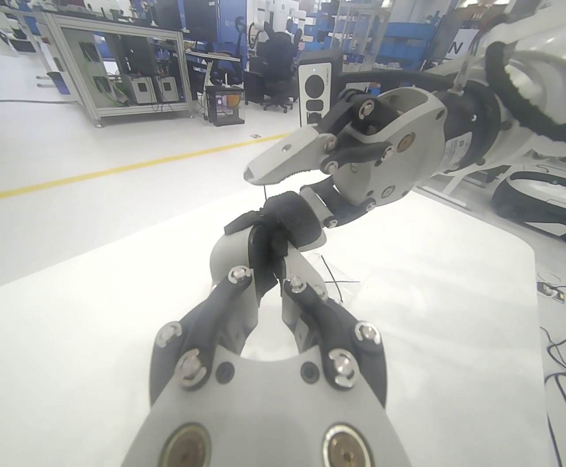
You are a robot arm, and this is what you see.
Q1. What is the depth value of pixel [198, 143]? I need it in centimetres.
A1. 229.3 cm

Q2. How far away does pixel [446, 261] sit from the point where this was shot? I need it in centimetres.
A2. 41.0 cm

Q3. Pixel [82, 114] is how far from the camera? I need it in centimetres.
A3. 254.0 cm

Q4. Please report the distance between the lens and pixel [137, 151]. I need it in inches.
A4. 78.8 in

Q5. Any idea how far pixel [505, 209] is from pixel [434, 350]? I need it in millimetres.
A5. 2384 mm

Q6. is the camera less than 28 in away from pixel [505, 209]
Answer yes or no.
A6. no

